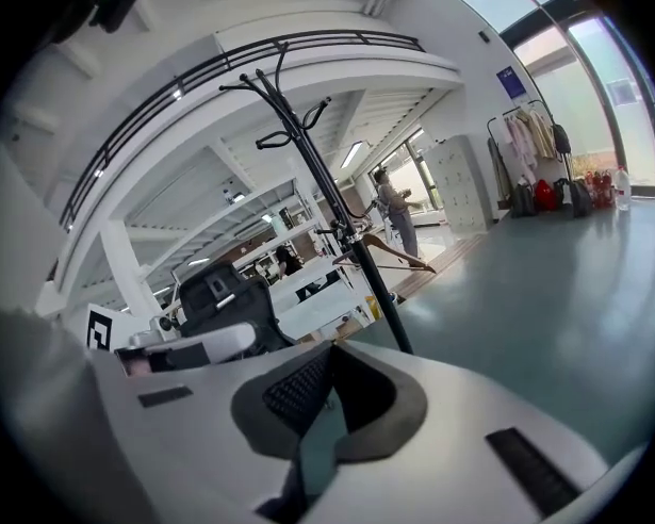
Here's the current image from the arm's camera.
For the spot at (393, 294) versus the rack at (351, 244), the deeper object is the spot at (393, 294).
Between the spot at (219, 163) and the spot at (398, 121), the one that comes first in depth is the spot at (219, 163).
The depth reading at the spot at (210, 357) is 0.11 m.
